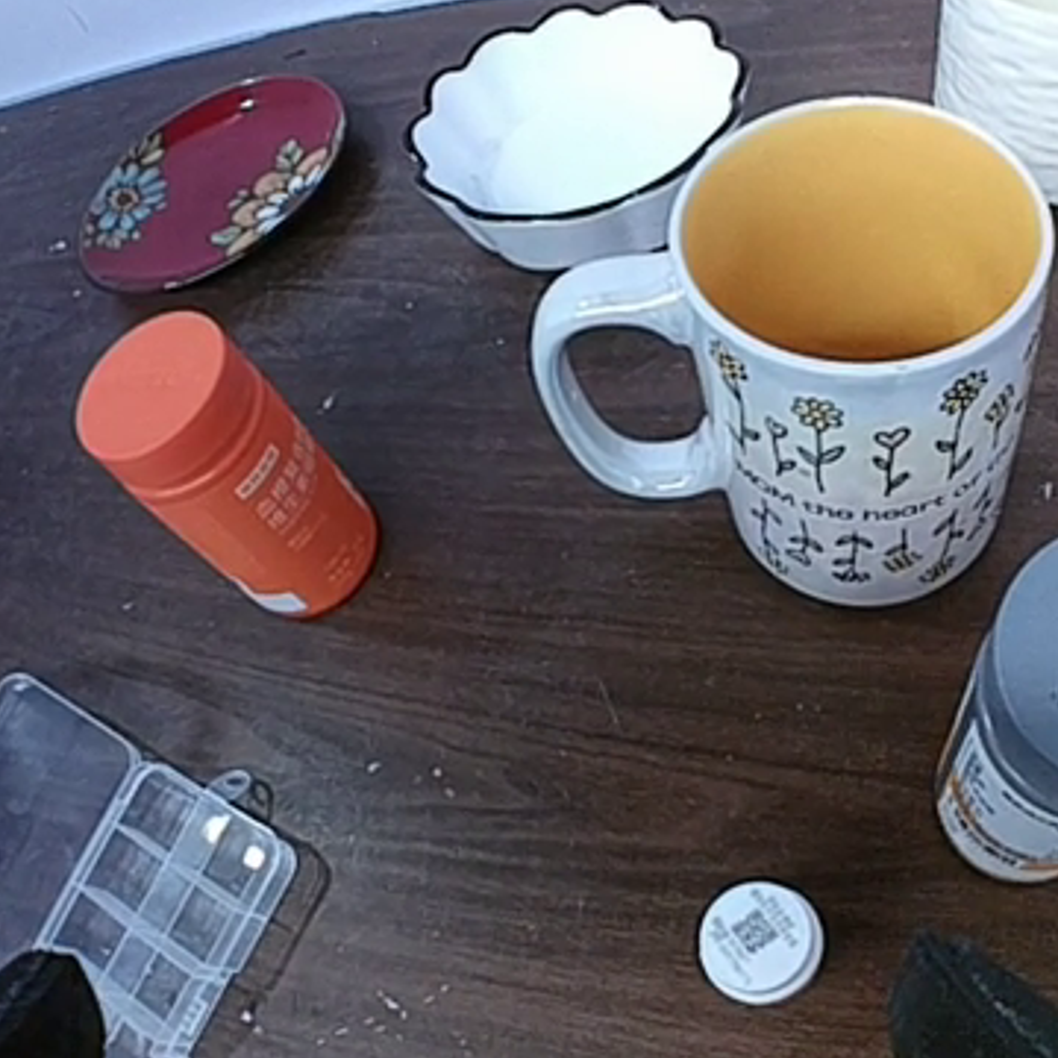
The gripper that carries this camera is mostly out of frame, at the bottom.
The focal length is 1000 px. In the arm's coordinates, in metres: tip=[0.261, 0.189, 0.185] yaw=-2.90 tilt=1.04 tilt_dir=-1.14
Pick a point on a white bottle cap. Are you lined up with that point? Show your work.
White bottle cap: pixel (762, 933)
Going straight down, the gripper lands at: (705, 1048)
Gap right in the picture ~ 0.020 m
Gap up in the picture ~ 0.024 m
Picture right, in the arm's axes = (cos(yaw), sin(yaw)) = (cos(-2.90), sin(-2.90)) = (-0.971, -0.239)
Picture up, in the arm's axes = (-sin(yaw), cos(yaw)) = (0.239, -0.971)
Move = gap right * picture right + gap up * picture up = 0.020 * (-0.971, -0.239) + 0.024 * (0.239, -0.971) = (-0.014, -0.028) m
New position = tip + move = (0.261, 0.189) + (-0.014, -0.028) = (0.247, 0.161) m
Length of the move = sqrt((-0.014)**2 + (-0.028)**2) = 0.031 m
Lined up (within 0.02 m)? 0.031 >= 0.02, so no
